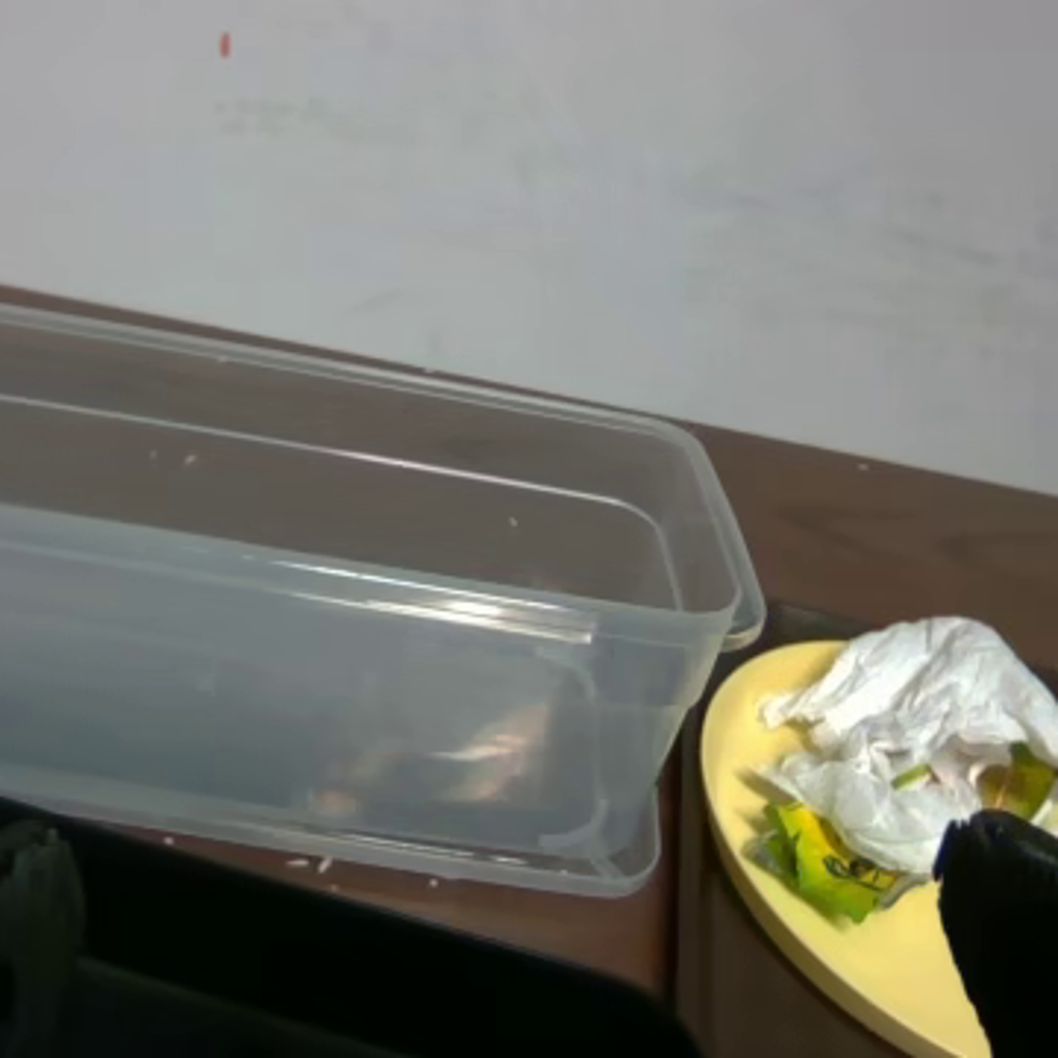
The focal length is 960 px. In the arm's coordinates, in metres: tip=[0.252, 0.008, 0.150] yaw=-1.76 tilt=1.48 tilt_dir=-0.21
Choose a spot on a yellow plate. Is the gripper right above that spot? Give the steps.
Yellow plate: pixel (880, 965)
Going straight down, the gripper lands: below the image
Gap right in the image ≈ 0.149 m
Gap up in the image ≈ 0.111 m
Image right, in the arm's axes = (cos(yaw), sin(yaw)) = (cos(-1.76), sin(-1.76)) = (-0.188, -0.982)
Image up, in the arm's axes = (-sin(yaw), cos(yaw)) = (0.982, -0.188)
Move = gap right × image right + gap up × image up = 0.149 × (-0.188, -0.982) + 0.111 × (0.982, -0.188) = (0.081, -0.167) m
New position = tip + move = (0.252, 0.008) + (0.081, -0.167) = (0.333, -0.159) m
Length of the move = √(0.081² + (-0.167)²) = 0.186 m
Lined up (within 0.02 m)? 0.186 ≥ 0.02, so no
